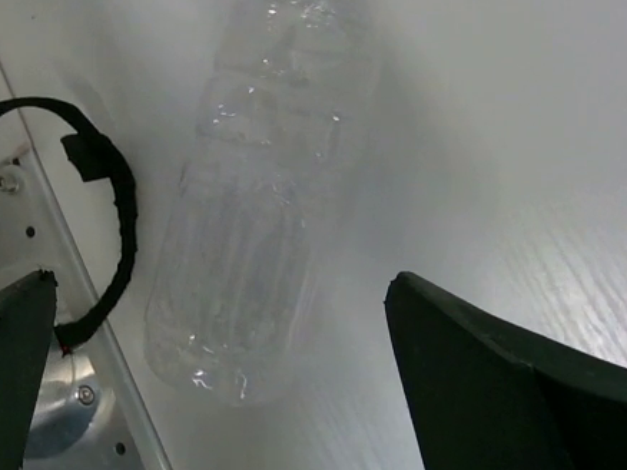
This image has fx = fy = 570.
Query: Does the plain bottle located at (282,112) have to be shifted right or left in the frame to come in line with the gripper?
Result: left
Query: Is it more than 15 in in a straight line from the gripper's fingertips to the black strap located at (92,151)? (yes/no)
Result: no
